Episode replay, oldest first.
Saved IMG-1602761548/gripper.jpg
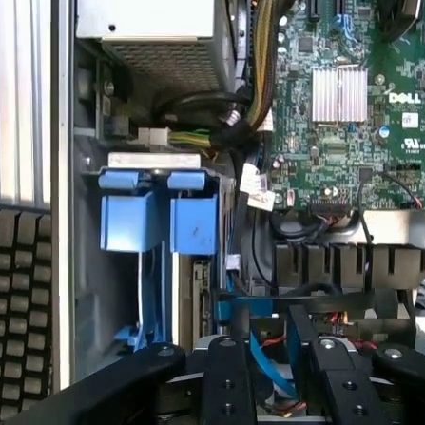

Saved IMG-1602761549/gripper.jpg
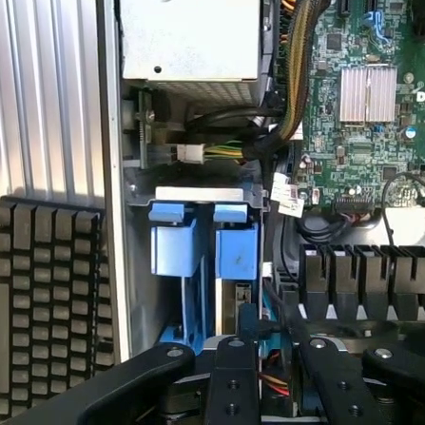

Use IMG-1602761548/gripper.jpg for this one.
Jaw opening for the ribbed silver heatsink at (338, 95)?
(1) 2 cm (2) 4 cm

2

